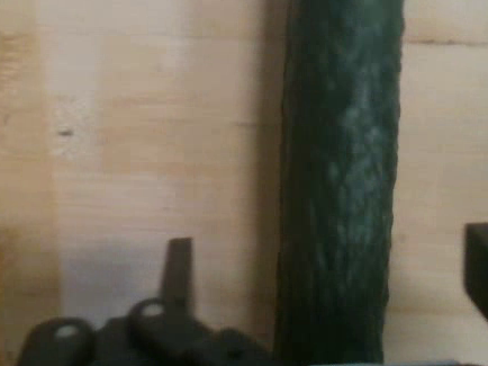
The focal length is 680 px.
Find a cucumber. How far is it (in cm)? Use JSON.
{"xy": [341, 96], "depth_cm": 20.1}
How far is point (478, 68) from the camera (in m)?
0.246
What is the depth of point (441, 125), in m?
0.243
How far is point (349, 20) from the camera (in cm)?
20.4
